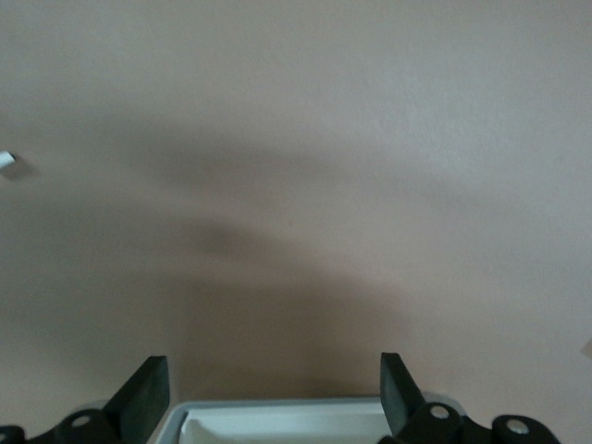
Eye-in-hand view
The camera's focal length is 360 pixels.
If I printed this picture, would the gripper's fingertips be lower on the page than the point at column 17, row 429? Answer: No.
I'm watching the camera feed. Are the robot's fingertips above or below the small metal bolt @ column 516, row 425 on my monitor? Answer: Above.
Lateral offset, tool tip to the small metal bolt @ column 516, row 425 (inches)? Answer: Right by 2.7 inches.
